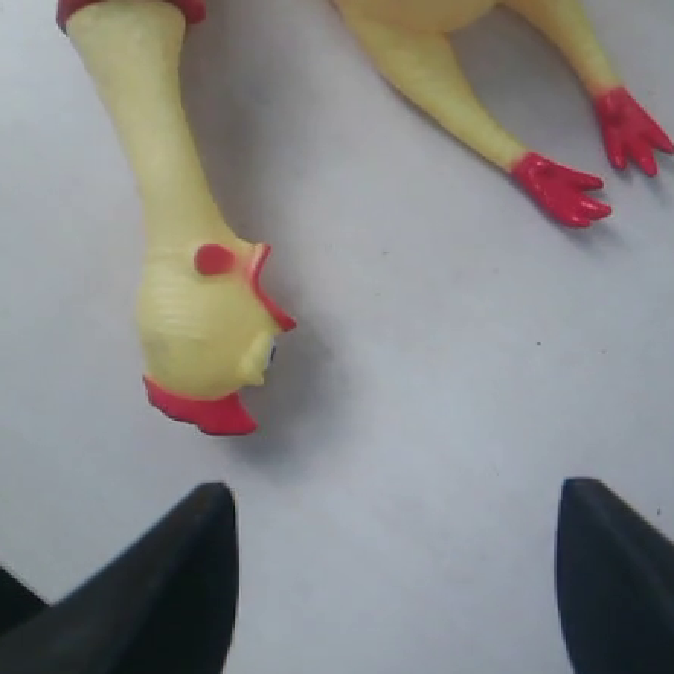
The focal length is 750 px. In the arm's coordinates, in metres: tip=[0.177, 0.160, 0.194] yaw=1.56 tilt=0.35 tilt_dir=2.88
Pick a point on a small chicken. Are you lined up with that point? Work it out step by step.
Small chicken: pixel (403, 31)
Where the gripper would land: (345, 398)
Gap right in the picture ≈ 0.019 m
Gap up in the picture ≈ 0.149 m
Picture right, in the arm's axes = (cos(yaw), sin(yaw)) = (cos(1.56), sin(1.56)) = (0.011, 1.000)
Picture up, in the arm's axes = (-sin(yaw), cos(yaw)) = (-1.000, 0.011)
Move = gap right × picture right + gap up × picture up = 0.019 × (0.011, 1.000) + 0.149 × (-1.000, 0.011) = (-0.149, 0.021) m
New position = tip + move = (0.177, 0.160) + (-0.149, 0.021) = (0.028, 0.181) m
Length of the move = √((-0.149)² + 0.021²) = 0.150 m
Lined up (within 0.02 m)? 0.150 ≥ 0.02, so no
